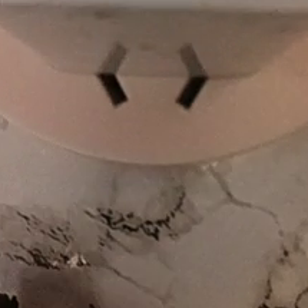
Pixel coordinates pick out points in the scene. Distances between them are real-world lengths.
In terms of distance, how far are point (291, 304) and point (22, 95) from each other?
75 millimetres

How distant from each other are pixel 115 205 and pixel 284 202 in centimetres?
3.7

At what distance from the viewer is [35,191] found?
10.9 cm

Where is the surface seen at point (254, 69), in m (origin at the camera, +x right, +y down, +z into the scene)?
(0.015, -0.012, 0.071)

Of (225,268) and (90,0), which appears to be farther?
(225,268)

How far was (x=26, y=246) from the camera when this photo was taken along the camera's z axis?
0.11 m

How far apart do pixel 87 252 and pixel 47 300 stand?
0.050 feet

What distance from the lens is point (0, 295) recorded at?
0.10 meters

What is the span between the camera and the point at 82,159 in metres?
0.11

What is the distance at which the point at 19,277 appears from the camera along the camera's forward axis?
109 millimetres

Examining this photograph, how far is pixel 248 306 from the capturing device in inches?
4.27

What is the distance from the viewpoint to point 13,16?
4.3 cm

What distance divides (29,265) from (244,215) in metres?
0.05

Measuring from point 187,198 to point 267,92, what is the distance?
0.04 m

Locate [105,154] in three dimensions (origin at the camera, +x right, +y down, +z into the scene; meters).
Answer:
(-0.008, 0.000, 0.080)

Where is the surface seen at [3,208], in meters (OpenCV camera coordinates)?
(-0.034, 0.013, 0.109)

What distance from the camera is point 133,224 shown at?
10.9 centimetres

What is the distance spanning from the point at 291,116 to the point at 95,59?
0.111 ft

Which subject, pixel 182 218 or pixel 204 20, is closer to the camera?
pixel 204 20

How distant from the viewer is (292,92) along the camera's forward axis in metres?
0.08

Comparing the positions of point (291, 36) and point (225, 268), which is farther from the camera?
point (225, 268)
